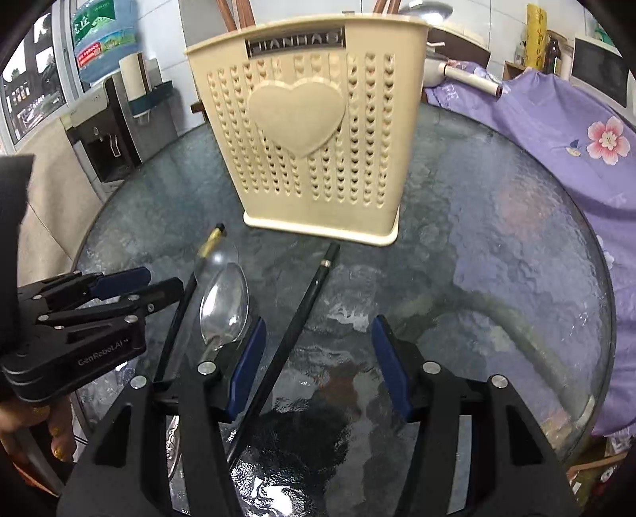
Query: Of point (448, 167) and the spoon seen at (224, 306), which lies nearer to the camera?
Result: spoon seen at (224, 306)
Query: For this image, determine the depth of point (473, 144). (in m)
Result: 0.31
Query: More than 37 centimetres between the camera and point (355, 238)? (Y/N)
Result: N
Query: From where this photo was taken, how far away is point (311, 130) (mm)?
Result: 127
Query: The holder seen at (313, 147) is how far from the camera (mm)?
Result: 137
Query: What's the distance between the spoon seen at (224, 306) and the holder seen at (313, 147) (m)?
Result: 0.11
